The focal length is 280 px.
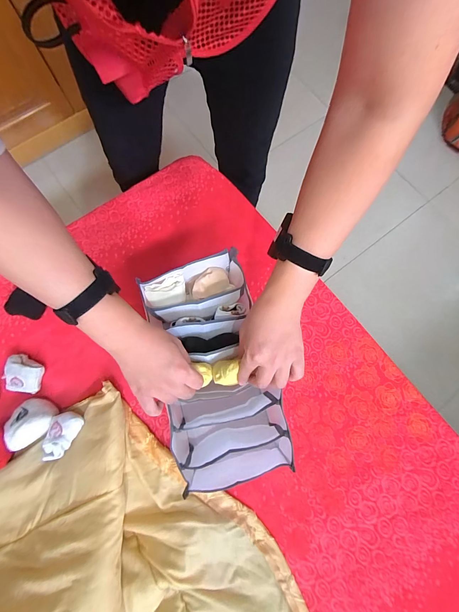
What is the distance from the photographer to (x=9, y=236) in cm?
25.5

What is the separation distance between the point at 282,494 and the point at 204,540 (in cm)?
15.4

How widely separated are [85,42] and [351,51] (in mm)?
298

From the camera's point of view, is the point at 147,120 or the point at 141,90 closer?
the point at 141,90

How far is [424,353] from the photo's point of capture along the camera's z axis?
123.6 centimetres

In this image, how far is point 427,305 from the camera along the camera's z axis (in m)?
1.250

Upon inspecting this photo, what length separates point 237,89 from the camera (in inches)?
21.51

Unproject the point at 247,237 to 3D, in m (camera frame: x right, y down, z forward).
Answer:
(0.039, -0.149, 0.606)

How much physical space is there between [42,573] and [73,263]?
1.544 feet

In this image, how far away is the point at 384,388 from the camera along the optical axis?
54.0 cm

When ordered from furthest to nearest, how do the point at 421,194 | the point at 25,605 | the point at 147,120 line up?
the point at 421,194, the point at 147,120, the point at 25,605

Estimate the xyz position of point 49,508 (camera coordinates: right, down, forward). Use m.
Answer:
(-0.303, 0.341, 0.468)

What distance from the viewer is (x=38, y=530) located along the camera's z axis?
1.487ft

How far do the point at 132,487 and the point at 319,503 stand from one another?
1.106 ft

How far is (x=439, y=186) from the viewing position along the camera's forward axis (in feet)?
4.006

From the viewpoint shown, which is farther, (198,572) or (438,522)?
(438,522)

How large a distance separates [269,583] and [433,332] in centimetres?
120.6

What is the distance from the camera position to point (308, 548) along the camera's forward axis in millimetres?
487

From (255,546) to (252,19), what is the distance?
0.836 m

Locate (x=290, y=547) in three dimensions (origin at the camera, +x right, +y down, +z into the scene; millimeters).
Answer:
(108, 424, 488)

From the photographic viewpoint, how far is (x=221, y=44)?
16.97 inches

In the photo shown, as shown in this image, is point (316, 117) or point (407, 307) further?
point (407, 307)

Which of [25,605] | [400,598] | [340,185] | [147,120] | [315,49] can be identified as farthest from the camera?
[315,49]
